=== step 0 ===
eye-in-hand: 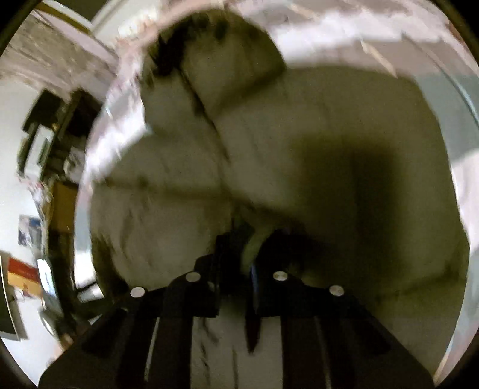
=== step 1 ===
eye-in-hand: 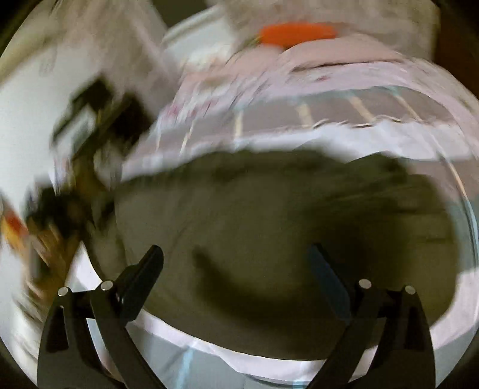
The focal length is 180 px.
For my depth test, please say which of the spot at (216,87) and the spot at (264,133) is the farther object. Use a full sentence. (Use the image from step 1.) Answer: In terms of distance to the camera, between the spot at (216,87) and the spot at (264,133) the larger belongs to the spot at (216,87).
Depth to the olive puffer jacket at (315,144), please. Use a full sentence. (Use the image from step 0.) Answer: Judging by eye, the olive puffer jacket at (315,144) is 181 millimetres from the camera.
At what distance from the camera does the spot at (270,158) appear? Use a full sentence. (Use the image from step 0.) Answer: The photo places the spot at (270,158) at a depth of 201 millimetres.
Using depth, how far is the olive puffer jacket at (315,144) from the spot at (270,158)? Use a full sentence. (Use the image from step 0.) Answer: Measured in 3D, the distance from the olive puffer jacket at (315,144) to the spot at (270,158) is 53 millimetres.
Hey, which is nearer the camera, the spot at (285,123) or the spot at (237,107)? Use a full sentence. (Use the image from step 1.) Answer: Comparing the spot at (285,123) with the spot at (237,107), the nearer to the camera is the spot at (285,123).
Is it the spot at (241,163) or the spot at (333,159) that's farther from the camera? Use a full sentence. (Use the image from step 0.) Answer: Between the spot at (241,163) and the spot at (333,159), the greater distance from the camera belongs to the spot at (241,163).
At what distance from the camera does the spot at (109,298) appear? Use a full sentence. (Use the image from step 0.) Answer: The photo places the spot at (109,298) at a depth of 189 millimetres.
